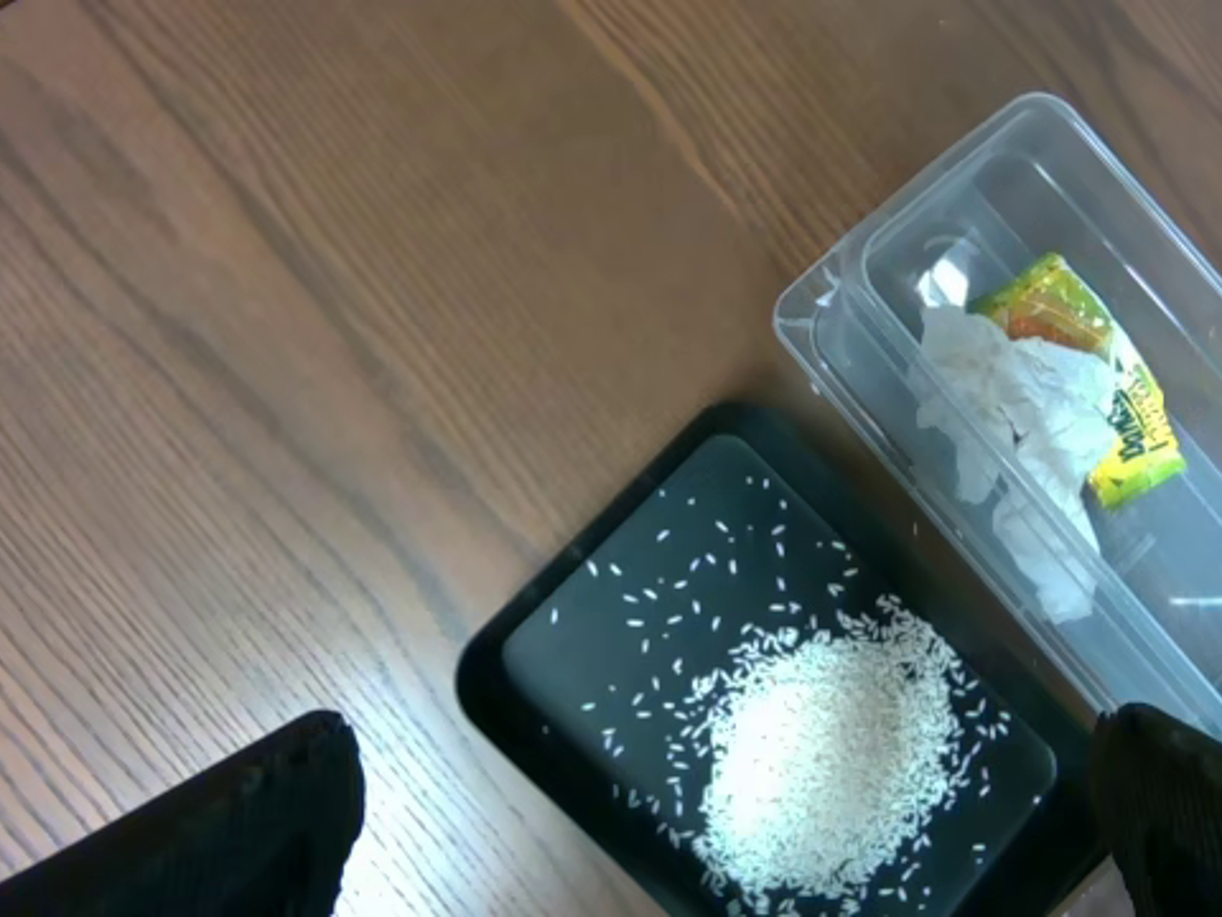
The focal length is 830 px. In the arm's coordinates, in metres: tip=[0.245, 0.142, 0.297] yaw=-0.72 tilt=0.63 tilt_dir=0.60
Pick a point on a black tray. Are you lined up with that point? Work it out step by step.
Black tray: at (553, 661)
Going straight down, the gripper lands at: (601, 626)
Error right in the image ≈ -0.022 m
Error up in the image ≈ -0.016 m
Image right, in the arm's axes = (cos(yaw), sin(yaw)) = (cos(-0.72), sin(-0.72)) = (0.752, -0.659)
Image up, in the arm's axes = (-sin(yaw), cos(yaw)) = (0.659, 0.752)
Move = error right × image right + error up × image up = -0.022 × (0.752, -0.659) + (-0.016) × (0.659, 0.752) = (-0.027, 0.002) m
New position = tip + move = (0.245, 0.142) + (-0.027, 0.002) = (0.218, 0.144) m
Length of the move = √((-0.027)² + 0.002²) = 0.027 m
Lined up (within 0.02 m)? 0.027 ≥ 0.02, so no
